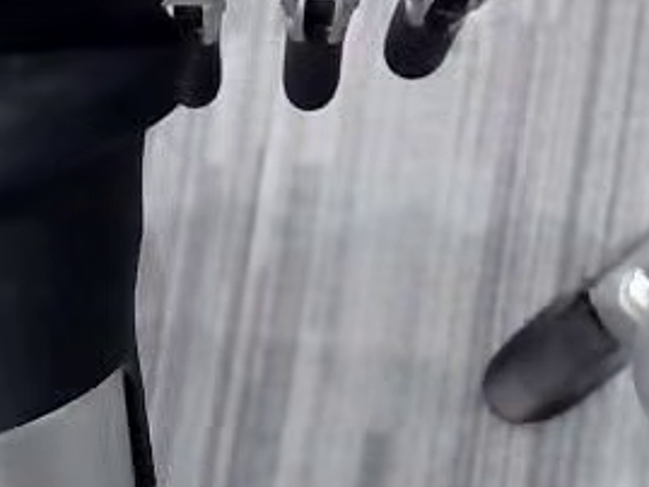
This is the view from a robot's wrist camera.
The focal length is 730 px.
Point column 281, row 302 has a depth from the camera of 67.2 cm.
The image puts point column 541, row 415 at a depth of 58.7 cm.
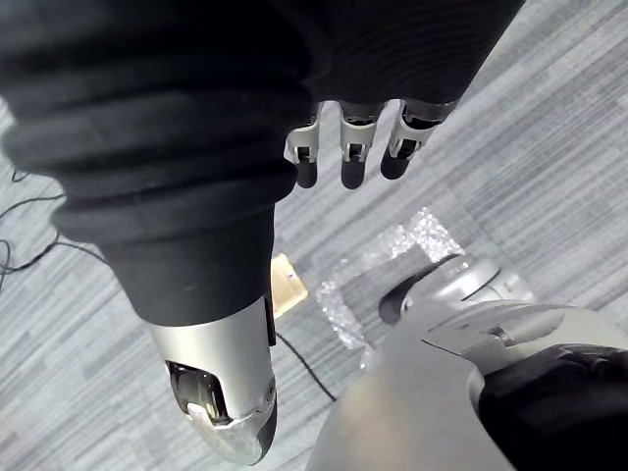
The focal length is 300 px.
Point column 451, row 424 has a depth from the camera of 5.7 cm.
The image puts point column 583, row 395 at a depth of 6.9 cm.
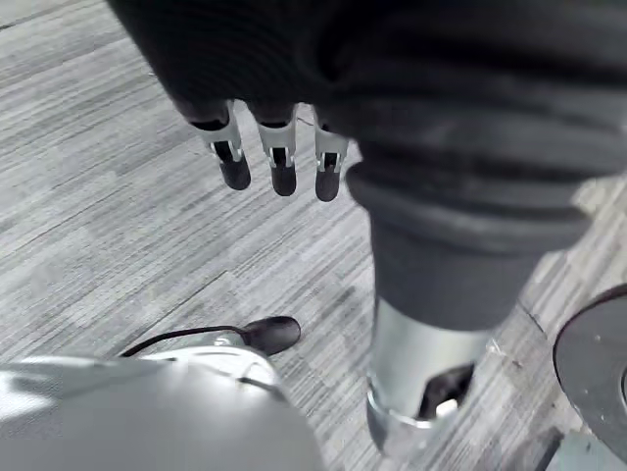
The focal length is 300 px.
Point column 195, row 303 has a depth from the camera of 53.2 cm.
The image puts point column 481, row 343 at a depth of 9.8 cm.
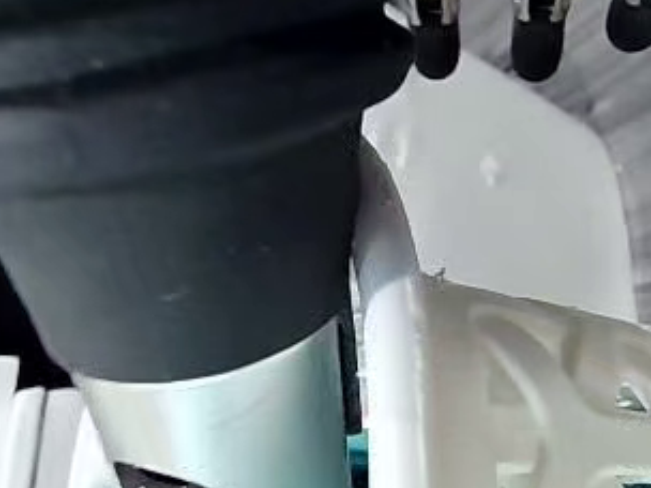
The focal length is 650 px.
Point column 362, row 249 has a depth from the camera of 7.8 cm.
The image puts point column 397, row 43 at a depth of 6.0 cm.
